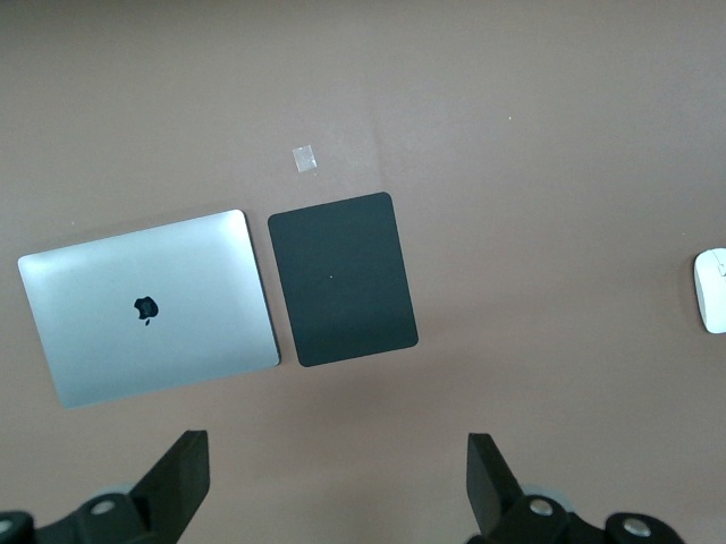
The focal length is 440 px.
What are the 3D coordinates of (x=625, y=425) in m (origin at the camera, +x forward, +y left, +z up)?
(0.602, -0.358, -0.206)

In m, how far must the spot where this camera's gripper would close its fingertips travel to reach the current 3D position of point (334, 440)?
0.47

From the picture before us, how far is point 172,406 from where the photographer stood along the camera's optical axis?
60.1cm

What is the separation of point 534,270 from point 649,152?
208 mm

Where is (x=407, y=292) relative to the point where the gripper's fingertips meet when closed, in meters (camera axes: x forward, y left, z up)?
(0.416, -0.065, 0.041)

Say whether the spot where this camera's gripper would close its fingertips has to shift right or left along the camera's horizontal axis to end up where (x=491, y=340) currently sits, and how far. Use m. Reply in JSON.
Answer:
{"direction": "right", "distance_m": 0.178}

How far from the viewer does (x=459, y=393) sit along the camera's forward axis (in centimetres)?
59.7

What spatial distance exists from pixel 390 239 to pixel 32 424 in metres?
0.56

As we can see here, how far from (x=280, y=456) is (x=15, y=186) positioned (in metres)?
0.50

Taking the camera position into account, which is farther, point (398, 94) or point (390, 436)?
point (390, 436)

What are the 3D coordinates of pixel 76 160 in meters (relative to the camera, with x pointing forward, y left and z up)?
(0.563, 0.375, 0.151)

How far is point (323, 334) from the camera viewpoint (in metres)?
0.59

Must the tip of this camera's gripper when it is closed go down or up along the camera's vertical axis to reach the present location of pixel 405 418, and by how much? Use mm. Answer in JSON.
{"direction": "down", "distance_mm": 132}

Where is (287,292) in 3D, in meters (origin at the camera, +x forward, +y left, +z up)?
(0.582, 0.104, -0.021)

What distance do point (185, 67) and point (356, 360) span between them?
1.431ft

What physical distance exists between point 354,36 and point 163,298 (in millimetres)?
413

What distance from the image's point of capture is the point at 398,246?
0.57 m

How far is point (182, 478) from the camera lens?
129 mm

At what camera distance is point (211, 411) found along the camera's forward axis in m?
0.60

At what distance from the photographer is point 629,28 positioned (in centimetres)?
54.2

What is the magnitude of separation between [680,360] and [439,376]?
0.33 metres

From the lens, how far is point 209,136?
55.9cm

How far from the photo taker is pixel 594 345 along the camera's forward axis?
589mm
